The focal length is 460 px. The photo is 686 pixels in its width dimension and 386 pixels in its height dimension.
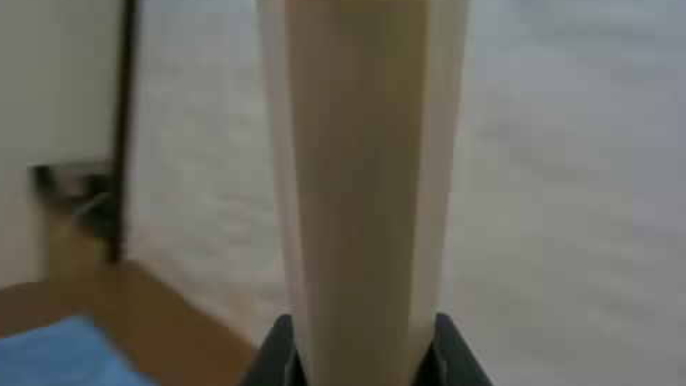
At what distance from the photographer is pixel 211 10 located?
79.1 centimetres

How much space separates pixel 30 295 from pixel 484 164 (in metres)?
0.89

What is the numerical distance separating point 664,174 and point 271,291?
0.56m

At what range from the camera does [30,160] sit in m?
1.55

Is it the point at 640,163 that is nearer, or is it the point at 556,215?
the point at 640,163

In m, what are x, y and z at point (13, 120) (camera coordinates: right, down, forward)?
(-1.053, -0.235, 1.498)

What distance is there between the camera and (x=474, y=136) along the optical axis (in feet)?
1.73

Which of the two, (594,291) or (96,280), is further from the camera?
(96,280)

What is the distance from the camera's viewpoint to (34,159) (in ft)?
5.09

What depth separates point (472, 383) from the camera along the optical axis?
7.3cm

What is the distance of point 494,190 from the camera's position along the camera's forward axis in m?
0.52

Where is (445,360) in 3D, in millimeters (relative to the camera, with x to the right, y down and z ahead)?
(18, 30, 82)

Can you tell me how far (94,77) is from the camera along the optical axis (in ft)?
5.08

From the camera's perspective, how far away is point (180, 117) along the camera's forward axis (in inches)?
33.99

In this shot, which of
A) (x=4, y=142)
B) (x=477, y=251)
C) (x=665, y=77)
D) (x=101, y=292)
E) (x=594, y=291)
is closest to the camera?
(x=665, y=77)

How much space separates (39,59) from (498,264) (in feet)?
5.13

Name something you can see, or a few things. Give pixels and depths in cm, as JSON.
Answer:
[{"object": "pipette", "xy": [362, 163], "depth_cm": 5.7}]

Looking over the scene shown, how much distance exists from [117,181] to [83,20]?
0.78 metres
